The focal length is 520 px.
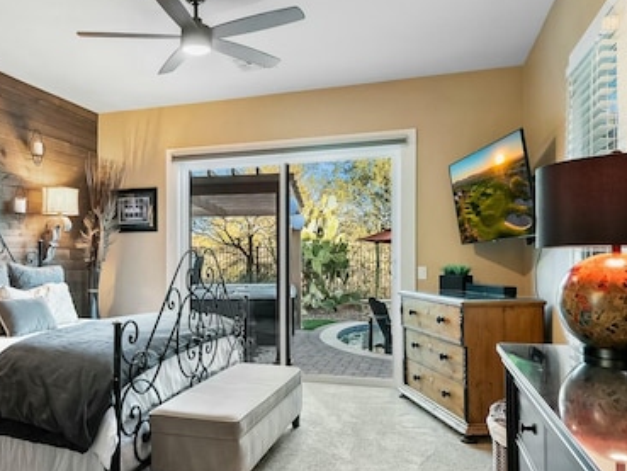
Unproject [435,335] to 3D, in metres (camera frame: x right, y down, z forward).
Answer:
(0.88, 0.75, 3.96)

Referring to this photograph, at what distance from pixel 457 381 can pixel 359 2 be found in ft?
8.40

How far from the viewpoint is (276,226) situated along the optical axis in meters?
5.28

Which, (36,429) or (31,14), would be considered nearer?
(36,429)

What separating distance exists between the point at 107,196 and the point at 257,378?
297cm

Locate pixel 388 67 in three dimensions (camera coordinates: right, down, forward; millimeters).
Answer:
(592, -1390, 4498)

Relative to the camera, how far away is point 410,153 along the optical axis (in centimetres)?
477

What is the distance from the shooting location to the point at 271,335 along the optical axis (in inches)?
207

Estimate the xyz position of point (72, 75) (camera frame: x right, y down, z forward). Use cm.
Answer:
(-211, -139, 436)

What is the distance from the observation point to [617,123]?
2409 mm

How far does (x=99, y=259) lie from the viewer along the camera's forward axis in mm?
5076

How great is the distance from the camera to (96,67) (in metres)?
4.18

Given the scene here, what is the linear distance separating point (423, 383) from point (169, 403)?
2237 millimetres

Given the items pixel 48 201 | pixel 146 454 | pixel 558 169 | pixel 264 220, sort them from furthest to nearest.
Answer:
1. pixel 264 220
2. pixel 48 201
3. pixel 146 454
4. pixel 558 169

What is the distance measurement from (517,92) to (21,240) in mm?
4427

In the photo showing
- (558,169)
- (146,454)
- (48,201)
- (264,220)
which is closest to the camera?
(558,169)

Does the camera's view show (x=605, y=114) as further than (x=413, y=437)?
No

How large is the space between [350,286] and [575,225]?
3.76 meters

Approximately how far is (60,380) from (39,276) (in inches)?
83.8

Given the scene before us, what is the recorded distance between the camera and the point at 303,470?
2.91 meters

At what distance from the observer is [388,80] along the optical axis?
4.83 m

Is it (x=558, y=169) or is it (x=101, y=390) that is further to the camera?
(x=101, y=390)

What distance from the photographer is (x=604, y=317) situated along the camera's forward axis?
58.5 inches
